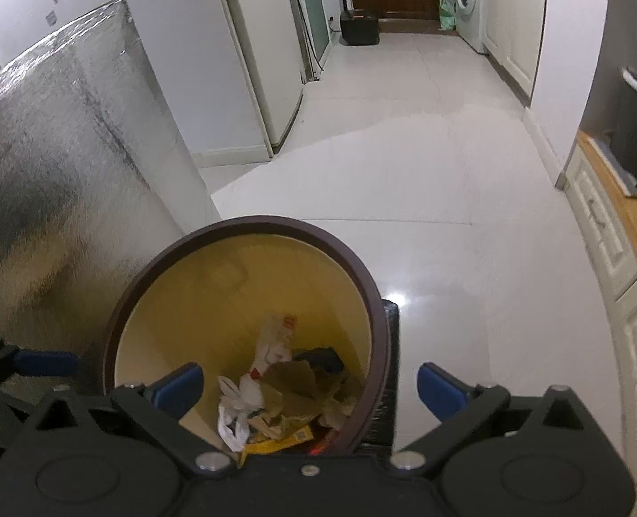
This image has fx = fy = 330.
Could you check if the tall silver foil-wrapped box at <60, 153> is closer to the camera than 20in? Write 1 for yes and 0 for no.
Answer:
1
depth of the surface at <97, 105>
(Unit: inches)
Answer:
11.9in, roughly.
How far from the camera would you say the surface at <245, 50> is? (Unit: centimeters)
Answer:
Approximately 90.3cm.
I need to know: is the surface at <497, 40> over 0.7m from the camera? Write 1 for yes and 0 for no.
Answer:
1
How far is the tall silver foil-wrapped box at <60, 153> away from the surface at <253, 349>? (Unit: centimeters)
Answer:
Approximately 35.0cm.
